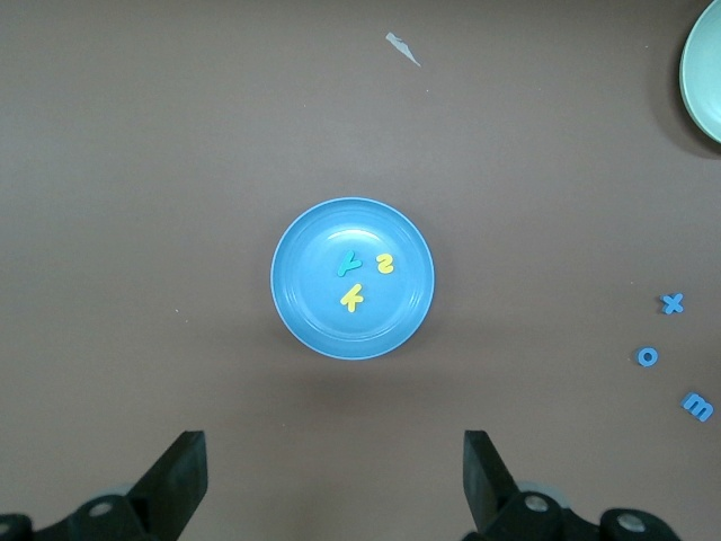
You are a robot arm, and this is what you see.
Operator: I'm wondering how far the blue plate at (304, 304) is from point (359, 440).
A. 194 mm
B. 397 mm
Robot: A. 194 mm
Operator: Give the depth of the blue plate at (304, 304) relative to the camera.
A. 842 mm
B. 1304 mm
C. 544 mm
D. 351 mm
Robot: C. 544 mm
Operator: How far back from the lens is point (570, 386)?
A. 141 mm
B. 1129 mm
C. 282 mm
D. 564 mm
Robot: D. 564 mm
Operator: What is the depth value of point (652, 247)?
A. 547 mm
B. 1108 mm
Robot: A. 547 mm
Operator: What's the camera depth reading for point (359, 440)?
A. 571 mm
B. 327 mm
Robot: A. 571 mm
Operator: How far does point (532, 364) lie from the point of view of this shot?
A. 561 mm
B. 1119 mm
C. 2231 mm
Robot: A. 561 mm
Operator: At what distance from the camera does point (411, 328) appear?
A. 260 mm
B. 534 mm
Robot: B. 534 mm
